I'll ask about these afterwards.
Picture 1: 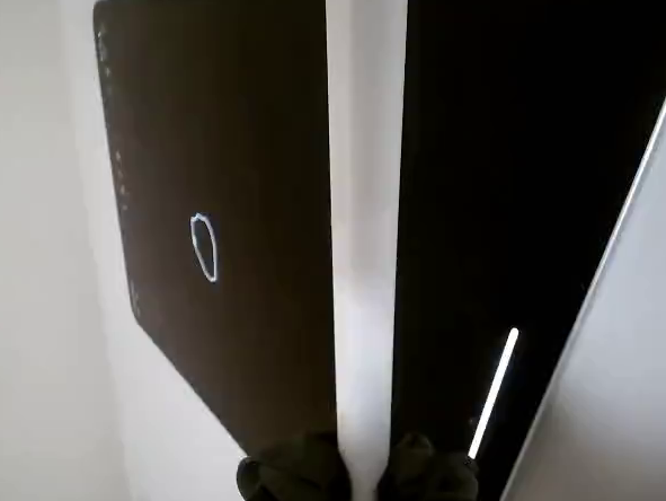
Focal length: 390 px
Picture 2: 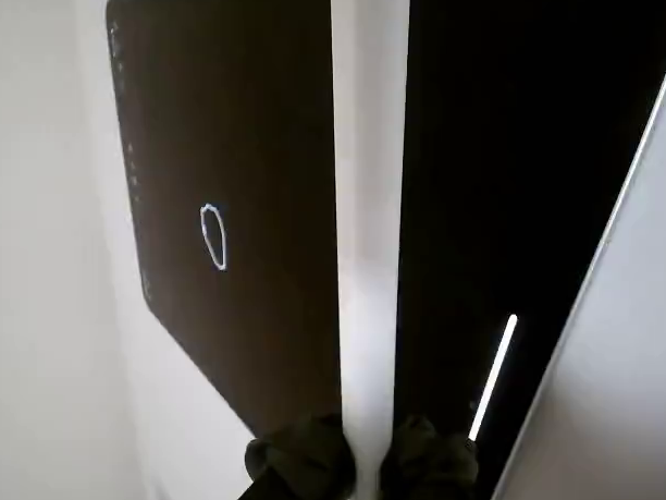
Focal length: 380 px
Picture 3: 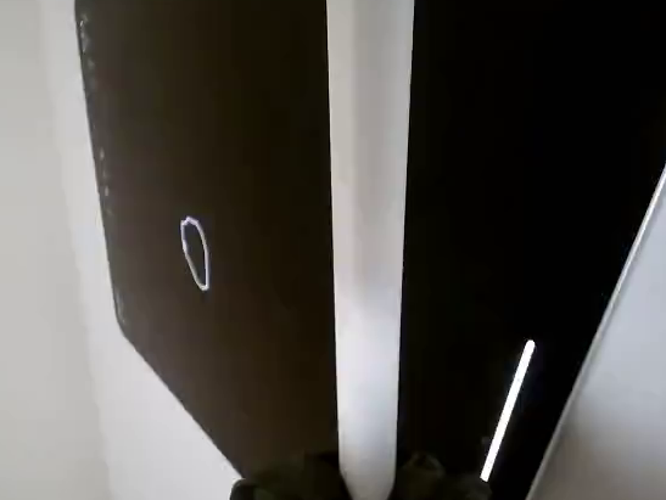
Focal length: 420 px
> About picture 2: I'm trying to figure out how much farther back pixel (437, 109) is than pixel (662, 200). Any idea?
2.3 cm.
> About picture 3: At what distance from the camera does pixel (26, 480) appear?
42.0 cm.
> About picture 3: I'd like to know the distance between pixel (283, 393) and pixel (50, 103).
33.3 cm.
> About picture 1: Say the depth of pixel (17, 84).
31.8 cm.
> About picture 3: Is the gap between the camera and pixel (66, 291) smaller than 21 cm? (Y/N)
N.
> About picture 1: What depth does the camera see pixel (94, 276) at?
39.0 cm.
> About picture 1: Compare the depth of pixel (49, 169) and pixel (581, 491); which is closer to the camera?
Pixel (581, 491).
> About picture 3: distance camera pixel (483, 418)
10.2 cm.
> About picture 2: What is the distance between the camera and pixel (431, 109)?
9.6 cm.
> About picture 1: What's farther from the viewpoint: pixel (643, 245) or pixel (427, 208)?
Pixel (427, 208).
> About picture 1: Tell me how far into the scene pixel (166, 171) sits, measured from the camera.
20.7 cm.
